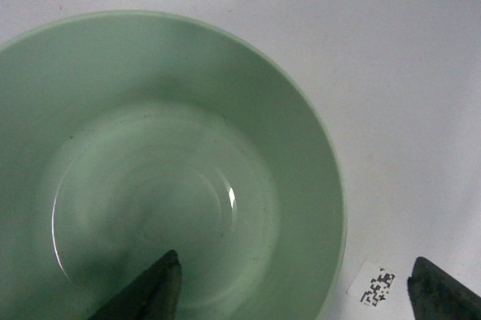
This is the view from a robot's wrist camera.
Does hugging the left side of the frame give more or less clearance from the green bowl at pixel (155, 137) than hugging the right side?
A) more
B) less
B
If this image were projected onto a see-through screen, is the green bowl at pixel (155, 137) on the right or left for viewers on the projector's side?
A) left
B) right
A
